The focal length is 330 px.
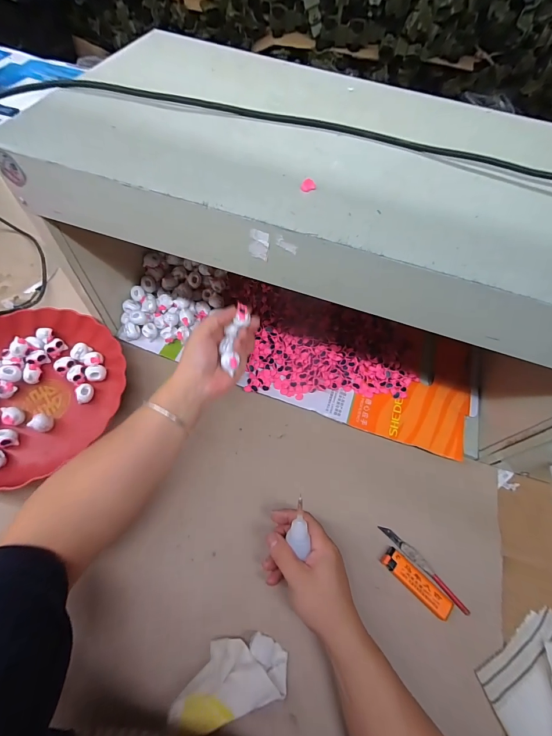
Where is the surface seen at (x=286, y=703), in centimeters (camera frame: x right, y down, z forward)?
(1.1, 32.8, 31.9)

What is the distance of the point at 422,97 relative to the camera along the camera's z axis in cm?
38.3

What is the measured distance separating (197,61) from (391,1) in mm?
1408

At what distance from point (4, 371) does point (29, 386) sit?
0.036 meters

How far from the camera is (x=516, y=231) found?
26.3 centimetres

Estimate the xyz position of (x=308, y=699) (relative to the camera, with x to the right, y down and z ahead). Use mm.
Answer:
(32, 324, 320)

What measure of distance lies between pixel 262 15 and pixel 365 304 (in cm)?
169.6

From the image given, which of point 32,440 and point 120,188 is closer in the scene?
point 120,188

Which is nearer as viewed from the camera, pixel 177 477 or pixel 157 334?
pixel 177 477

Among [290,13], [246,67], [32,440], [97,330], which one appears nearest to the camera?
[246,67]

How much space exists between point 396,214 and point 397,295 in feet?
0.563

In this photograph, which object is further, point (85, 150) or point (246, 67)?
point (246, 67)

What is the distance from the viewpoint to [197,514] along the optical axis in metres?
0.392

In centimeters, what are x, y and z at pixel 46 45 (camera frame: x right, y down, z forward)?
(-103.0, -144.7, 147.4)

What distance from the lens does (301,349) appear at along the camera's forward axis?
0.494 meters

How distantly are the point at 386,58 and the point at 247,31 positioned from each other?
0.610m

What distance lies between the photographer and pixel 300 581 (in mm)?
321

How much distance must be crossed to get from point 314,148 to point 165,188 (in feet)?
0.468

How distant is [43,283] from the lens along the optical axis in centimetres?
53.5

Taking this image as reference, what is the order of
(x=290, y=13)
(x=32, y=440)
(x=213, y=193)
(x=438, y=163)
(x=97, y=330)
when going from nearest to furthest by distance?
(x=213, y=193), (x=438, y=163), (x=32, y=440), (x=97, y=330), (x=290, y=13)

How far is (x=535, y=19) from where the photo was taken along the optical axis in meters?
1.188

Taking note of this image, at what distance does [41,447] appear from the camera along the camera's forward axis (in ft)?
1.382

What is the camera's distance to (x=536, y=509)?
0.436 meters
